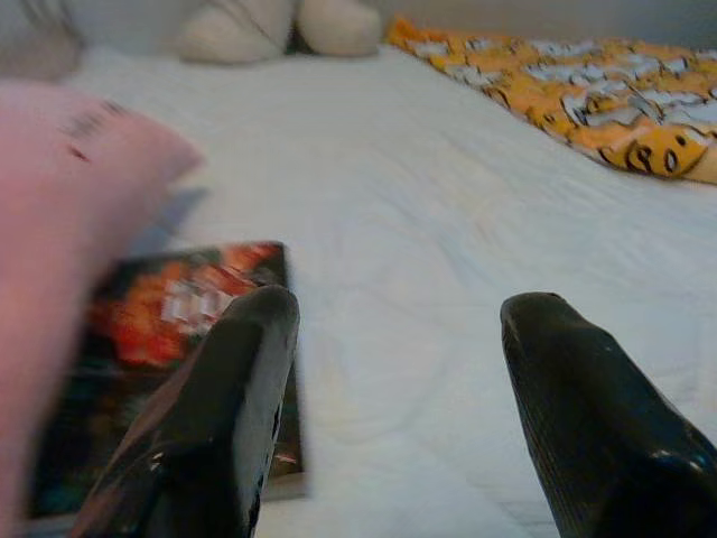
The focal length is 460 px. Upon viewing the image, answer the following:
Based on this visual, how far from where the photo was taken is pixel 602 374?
0.07 meters

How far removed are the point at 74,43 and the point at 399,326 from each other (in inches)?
43.78

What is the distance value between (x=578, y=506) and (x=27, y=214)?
0.927ft

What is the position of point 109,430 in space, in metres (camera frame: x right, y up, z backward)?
(-0.136, -0.085, -0.243)

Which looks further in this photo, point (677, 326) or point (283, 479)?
point (677, 326)

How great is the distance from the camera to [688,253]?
0.42 meters

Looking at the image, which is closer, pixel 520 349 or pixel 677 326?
pixel 520 349

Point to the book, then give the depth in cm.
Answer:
(158, 349), 28.7 cm

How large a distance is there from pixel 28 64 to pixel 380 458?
0.98m

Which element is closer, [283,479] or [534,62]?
[283,479]

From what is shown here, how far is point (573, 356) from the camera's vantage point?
0.239ft

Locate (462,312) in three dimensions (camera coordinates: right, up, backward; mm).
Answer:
(75, -31, -346)

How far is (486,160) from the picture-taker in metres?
0.58

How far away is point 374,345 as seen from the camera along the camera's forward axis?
1.032 feet

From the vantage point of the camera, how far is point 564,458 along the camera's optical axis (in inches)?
2.78

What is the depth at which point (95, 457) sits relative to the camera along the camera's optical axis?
0.23 metres

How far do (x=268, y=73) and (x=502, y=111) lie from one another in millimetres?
472

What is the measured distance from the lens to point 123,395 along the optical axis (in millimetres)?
261
